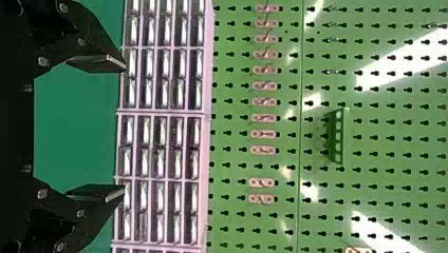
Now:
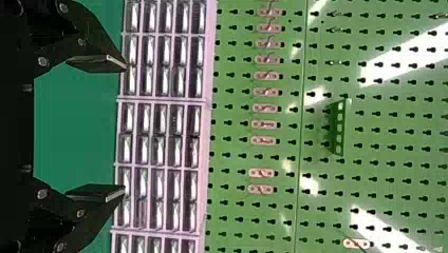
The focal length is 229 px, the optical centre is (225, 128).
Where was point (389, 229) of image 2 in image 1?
[391, 236]
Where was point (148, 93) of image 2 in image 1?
[148, 105]
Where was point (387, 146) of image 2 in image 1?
[385, 153]
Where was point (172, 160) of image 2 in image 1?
[173, 172]
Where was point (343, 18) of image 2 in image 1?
[339, 28]
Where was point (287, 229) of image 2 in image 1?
[289, 238]
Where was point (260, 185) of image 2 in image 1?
[260, 194]
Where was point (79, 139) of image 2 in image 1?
[80, 154]
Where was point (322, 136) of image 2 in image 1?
[321, 144]
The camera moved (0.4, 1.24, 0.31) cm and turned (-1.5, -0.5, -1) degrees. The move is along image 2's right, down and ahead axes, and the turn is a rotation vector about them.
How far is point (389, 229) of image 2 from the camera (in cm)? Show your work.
In image 1: (391, 236)
Lens distortion: small
With the camera's turn undone = (391, 236) rotated by (1.5, 0.5, 1) degrees = (390, 232)
Disparity in y = 232 − 229 = 3 px, too small to triangulate
Depth by eye ≈ 68.9 cm
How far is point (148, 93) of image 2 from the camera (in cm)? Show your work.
In image 1: (148, 105)
Lens distortion: small
With the camera's turn undone = (148, 105) rotated by (1.5, 0.5, 1) degrees = (150, 98)
Disparity in y = 98 − 93 = 5 px, too small to triangulate
Depth by eye ≈ 56.8 cm
